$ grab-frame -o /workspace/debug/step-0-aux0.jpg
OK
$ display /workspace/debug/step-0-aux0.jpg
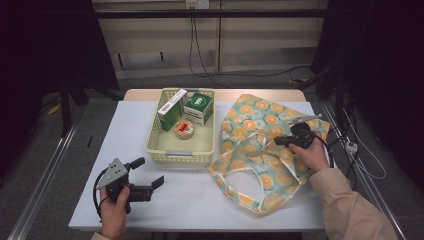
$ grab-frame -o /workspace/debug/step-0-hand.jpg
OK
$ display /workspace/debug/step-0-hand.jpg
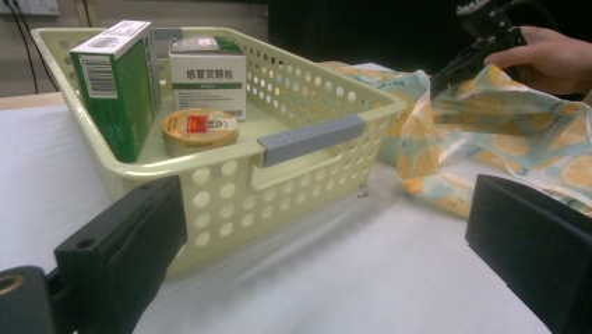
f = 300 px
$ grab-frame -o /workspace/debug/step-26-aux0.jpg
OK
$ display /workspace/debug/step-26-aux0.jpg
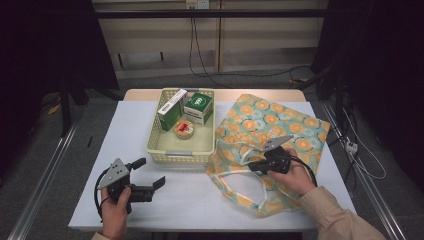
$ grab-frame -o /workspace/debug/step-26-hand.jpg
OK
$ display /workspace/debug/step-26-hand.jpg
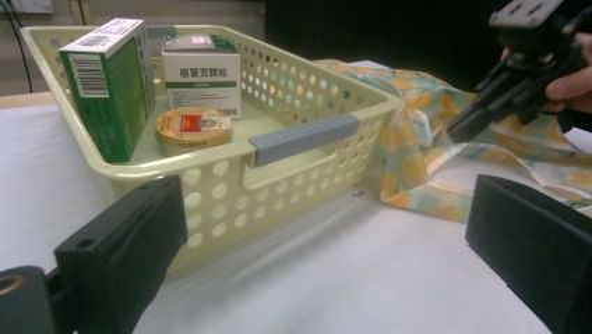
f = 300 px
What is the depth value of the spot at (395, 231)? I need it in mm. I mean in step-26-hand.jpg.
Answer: 230 millimeters.
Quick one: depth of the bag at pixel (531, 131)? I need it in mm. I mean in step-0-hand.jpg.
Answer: 342 millimeters.
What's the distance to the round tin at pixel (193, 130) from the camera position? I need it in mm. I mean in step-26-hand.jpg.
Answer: 275 millimeters.
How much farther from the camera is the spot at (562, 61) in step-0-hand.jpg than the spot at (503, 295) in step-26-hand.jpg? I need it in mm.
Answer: 166 millimeters.
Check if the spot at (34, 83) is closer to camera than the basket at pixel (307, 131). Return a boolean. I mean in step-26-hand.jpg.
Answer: False
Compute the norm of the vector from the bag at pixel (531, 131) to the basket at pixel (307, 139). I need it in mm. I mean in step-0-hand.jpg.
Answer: 317 millimeters.
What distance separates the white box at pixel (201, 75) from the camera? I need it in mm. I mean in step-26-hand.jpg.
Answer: 310 millimeters.
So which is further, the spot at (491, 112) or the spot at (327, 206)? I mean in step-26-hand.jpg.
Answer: The spot at (491, 112).
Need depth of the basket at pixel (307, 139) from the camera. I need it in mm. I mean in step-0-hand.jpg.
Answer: 166 millimeters.
